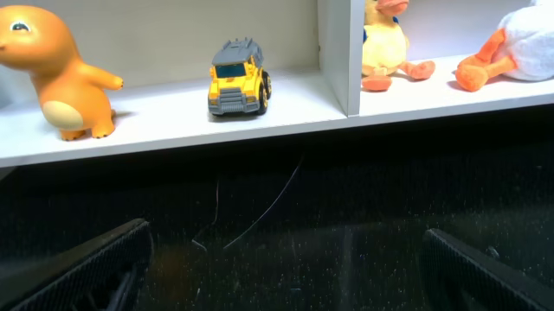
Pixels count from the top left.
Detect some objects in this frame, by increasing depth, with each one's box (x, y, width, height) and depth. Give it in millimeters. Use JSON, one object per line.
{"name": "white plush toy", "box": [456, 0, 98, 92], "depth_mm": 285}
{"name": "orange dinosaur figurine", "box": [0, 5, 124, 136], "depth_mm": 295}
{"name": "yellow toy truck", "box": [208, 38, 64, 78], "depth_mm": 305}
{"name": "yellow plush duck", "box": [362, 0, 73, 92], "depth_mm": 331}

